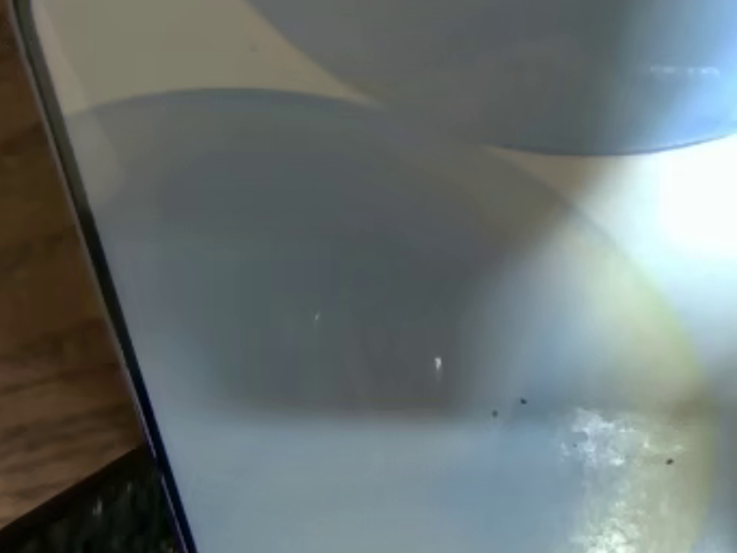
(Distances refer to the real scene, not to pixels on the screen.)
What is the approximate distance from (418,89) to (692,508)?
5.9 cm

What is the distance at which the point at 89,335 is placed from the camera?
93 mm

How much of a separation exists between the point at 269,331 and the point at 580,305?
3.2 cm

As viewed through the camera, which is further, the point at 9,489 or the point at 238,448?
the point at 9,489

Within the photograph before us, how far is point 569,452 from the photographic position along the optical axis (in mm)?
78

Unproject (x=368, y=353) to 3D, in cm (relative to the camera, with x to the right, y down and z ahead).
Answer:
(0.0, 0.8, 7.5)

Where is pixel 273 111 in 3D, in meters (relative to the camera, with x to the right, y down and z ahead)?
(-0.008, -0.015, 0.063)

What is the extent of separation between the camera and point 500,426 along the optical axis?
0.08 m

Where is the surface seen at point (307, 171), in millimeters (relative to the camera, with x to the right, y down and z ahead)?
(-5, -10, 66)

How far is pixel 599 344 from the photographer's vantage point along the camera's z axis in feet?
0.23

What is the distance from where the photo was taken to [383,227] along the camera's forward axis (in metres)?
0.07

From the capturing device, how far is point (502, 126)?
6.0 centimetres

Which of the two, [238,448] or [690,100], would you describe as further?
[238,448]

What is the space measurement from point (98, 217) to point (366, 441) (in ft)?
0.12

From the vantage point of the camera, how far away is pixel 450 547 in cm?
8.9

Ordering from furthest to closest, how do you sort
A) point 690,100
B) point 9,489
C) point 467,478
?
1. point 9,489
2. point 467,478
3. point 690,100

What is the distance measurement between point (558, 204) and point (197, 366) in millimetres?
43

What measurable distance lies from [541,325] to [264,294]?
2.8cm

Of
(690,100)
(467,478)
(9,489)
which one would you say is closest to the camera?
(690,100)

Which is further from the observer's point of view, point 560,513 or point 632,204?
point 560,513

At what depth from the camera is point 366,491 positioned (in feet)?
0.28

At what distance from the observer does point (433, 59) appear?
58 millimetres
